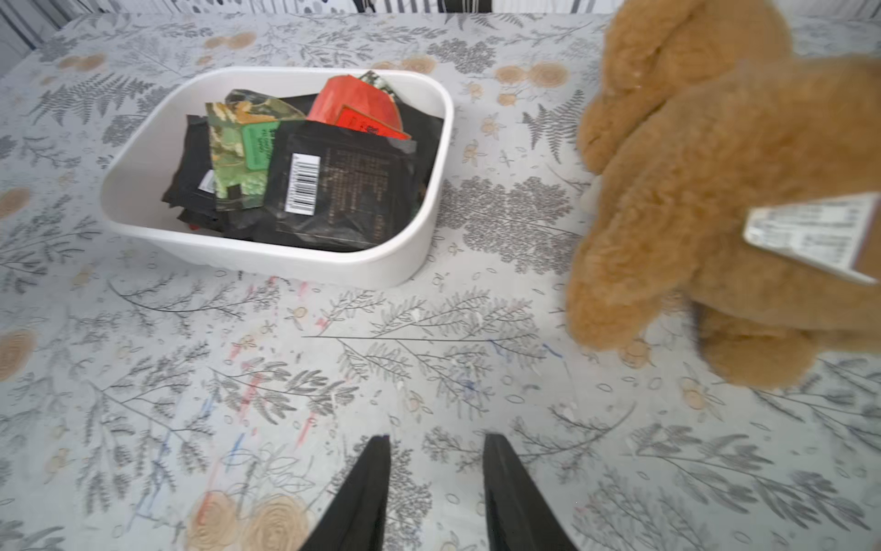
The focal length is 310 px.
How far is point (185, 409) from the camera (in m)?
0.209
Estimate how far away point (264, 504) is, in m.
0.181
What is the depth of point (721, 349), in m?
0.180
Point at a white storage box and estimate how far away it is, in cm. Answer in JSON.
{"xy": [139, 215], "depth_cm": 23.4}
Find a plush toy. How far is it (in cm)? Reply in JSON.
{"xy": [766, 136], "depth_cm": 10.5}
